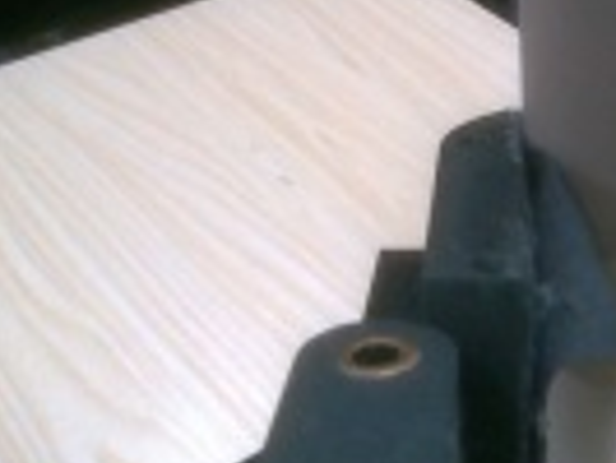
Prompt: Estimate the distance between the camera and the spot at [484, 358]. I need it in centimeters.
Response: around 7.6 cm

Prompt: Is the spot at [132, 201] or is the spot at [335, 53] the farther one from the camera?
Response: the spot at [335, 53]

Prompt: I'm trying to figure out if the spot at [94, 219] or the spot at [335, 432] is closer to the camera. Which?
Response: the spot at [335, 432]

